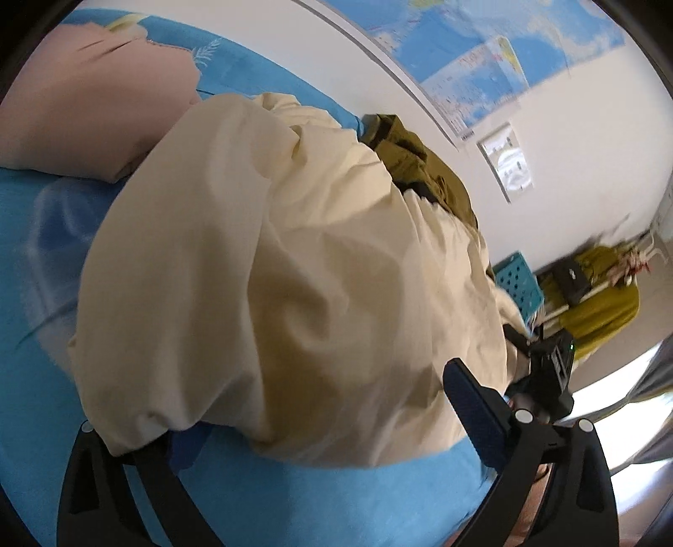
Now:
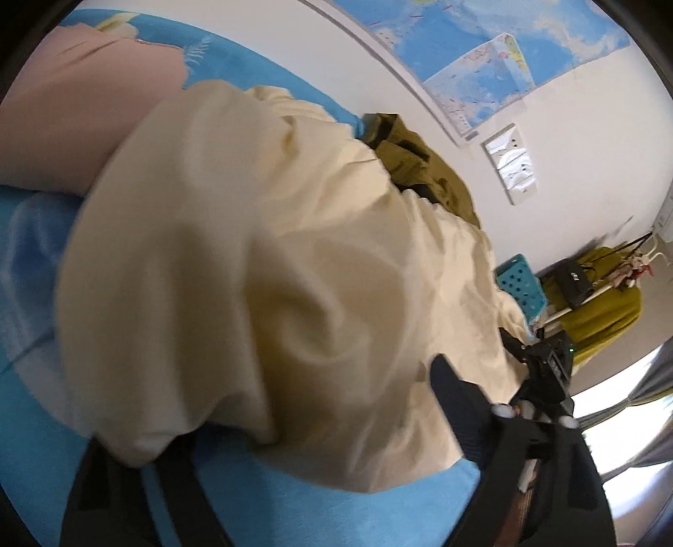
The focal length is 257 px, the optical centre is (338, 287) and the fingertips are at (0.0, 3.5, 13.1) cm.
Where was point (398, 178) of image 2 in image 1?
[397, 175]
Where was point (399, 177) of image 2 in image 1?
[398, 175]
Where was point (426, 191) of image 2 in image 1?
[424, 189]
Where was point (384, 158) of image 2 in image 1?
[384, 158]
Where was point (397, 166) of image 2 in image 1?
[396, 165]
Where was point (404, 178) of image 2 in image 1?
[402, 176]
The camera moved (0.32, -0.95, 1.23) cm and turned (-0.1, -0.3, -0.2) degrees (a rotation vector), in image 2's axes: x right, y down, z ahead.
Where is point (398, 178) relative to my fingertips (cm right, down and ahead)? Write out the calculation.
Match in image 1: (397, 175)
Lens distortion: small
Without the rotation = (397, 175) rotated by (0.1, 0.3, 0.2) degrees = (399, 175)
Parallax in y = 175 - 178 = -3 px, too small to triangulate
Depth by eye ≈ 31.0 cm
Right of the camera ≈ 7.9 cm
Down from the camera ≈ -14.4 cm
From the fingertips = (right, down, depth) - fingertips = (7.9, -14.4, 31.0) - (0.0, 3.5, 13.1) = (7.9, -17.9, 17.9) cm
Between the fingers? no
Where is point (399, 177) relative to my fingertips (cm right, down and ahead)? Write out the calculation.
Match in image 1: (398, 175)
Lens distortion: small
Without the rotation = (398, 175) rotated by (0.1, 0.3, 0.2) degrees = (400, 175)
Parallax in y = 175 - 177 = -2 px, too small to triangulate
Depth by eye ≈ 31.0 cm
Right of the camera ≈ 8.0 cm
Down from the camera ≈ -14.5 cm
From the fingertips = (right, down, depth) - fingertips = (8.0, -14.5, 31.0) - (0.0, 3.5, 13.1) = (8.0, -18.0, 17.9) cm
Between the fingers? no
